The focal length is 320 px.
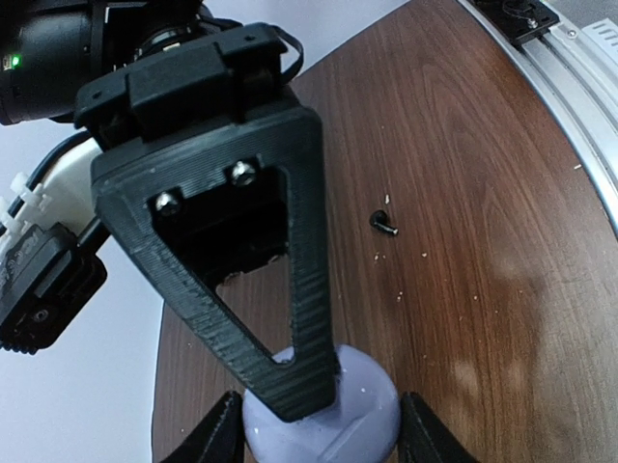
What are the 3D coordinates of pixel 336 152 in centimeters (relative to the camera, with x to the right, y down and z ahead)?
(2.4, -11.3, 40.4)

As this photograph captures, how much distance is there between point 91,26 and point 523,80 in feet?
1.131

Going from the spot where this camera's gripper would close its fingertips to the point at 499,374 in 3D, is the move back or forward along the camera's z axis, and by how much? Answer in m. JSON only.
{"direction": "forward", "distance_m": 0.098}

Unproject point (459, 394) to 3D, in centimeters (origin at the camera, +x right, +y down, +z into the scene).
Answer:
(10.4, 11.3, 20.6)

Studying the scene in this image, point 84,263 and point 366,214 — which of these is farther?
point 366,214

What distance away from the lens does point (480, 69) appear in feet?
0.953

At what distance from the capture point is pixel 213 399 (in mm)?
395

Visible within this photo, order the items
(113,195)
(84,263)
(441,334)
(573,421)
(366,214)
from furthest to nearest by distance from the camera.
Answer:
(366,214) → (441,334) → (573,421) → (84,263) → (113,195)

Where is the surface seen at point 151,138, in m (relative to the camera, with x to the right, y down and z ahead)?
(-0.044, -0.028, 0.076)

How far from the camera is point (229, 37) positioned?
0.076 metres

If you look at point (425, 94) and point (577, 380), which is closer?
point (577, 380)

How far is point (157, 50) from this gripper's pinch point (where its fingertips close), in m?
0.150

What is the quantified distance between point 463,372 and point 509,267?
3.36 inches

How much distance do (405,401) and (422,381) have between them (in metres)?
0.164

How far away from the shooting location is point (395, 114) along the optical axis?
357 millimetres

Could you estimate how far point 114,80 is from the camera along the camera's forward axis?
0.070 metres

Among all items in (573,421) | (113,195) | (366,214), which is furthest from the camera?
(366,214)

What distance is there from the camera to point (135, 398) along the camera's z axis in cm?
51.6

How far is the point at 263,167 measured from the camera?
0.259 feet

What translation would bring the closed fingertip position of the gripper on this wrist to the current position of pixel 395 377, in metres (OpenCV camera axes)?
(0.063, 0.059, 0.154)

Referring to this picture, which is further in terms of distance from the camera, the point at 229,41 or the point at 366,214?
the point at 366,214

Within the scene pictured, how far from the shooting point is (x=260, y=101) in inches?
3.42

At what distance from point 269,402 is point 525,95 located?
0.325m

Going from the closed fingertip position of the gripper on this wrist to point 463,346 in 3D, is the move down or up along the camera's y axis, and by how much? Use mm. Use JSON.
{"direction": "down", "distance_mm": 26}

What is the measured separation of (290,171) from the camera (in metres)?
0.079

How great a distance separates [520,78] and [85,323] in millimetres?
761

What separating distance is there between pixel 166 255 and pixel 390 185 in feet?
0.925
